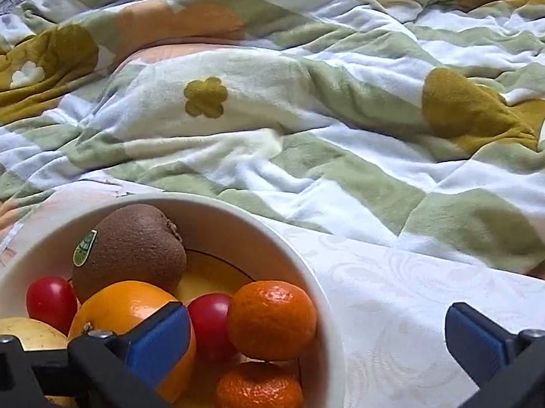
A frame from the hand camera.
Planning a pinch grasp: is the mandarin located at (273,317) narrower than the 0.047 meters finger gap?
yes
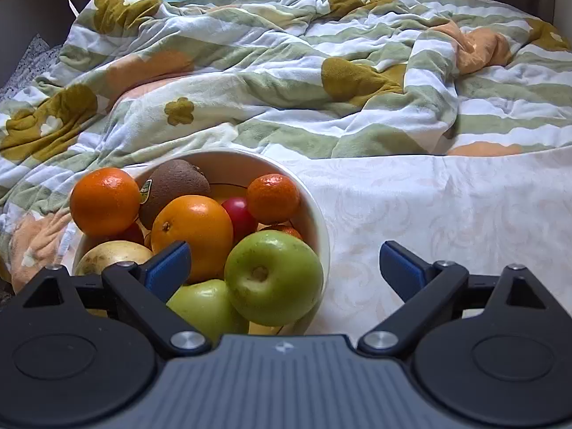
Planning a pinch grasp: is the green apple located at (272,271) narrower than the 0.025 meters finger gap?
no
